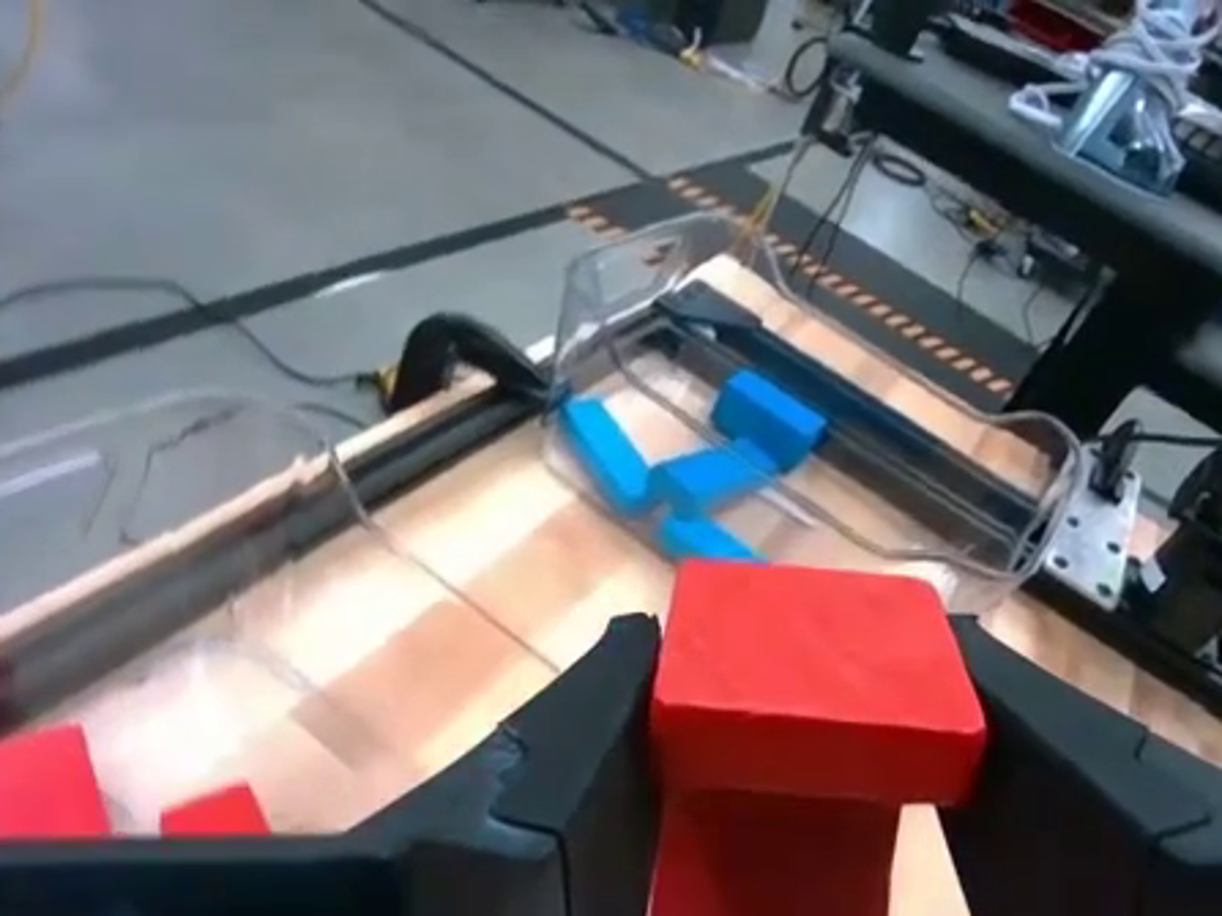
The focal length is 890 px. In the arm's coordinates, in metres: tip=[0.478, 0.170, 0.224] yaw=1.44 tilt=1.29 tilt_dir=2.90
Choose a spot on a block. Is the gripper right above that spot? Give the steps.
Block: pixel (816, 687)
Where the gripper would land: (797, 654)
Offset right in the image ~ -0.007 m, ignoring height (the point only appears right of the landing spot because of the viewpoint)
Offset up in the image ~ -0.019 m
Image right, in the arm's axes = (cos(yaw), sin(yaw)) = (cos(1.44), sin(1.44)) = (0.130, 0.991)
Image up, in the arm's axes = (-sin(yaw), cos(yaw)) = (-0.991, 0.130)
Move = offset right * image right + offset up * image up = -0.007 * (0.130, 0.991) + (-0.019) * (-0.991, 0.130) = (0.018, -0.009) m
Goal = tip + move = (0.478, 0.170) + (0.018, -0.009) = (0.496, 0.161) m
Distance to move = sqrt(0.018**2 + (-0.009)**2) = 0.02012 m
Lined up (within 0.02 m)? 0.02012 >= 0.02, so no
